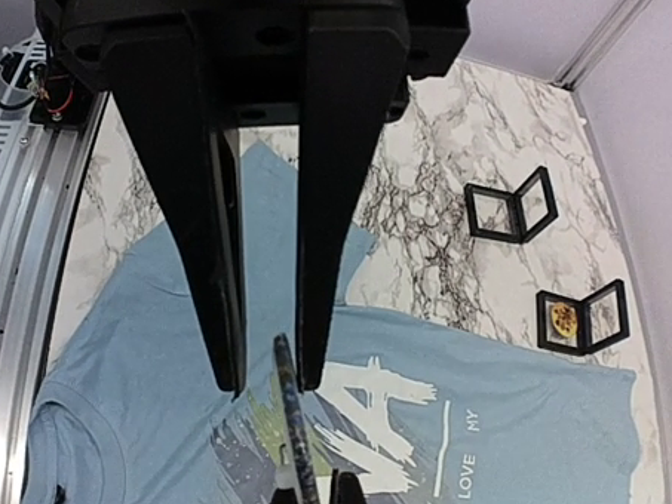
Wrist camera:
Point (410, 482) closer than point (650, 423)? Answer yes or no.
Yes

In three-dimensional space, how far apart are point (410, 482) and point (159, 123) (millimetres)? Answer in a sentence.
A string stretched from point (410, 482) to point (159, 123) would measure 433 millimetres.

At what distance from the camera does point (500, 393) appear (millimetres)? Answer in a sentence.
The distance between the lens and point (500, 393) is 501 millimetres.

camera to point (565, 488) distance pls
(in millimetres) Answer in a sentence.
The range from the camera to point (565, 488) is 477 millimetres.

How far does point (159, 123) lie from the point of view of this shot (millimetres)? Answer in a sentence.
Point (159, 123) lies at roughly 88 millimetres from the camera.

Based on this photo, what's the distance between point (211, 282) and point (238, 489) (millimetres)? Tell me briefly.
Straight-line distance, point (211, 282) to point (238, 489): 351 millimetres.

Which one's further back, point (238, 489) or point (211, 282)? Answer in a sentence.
Ranking point (238, 489) and point (211, 282) by depth, the farther comes out as point (238, 489).

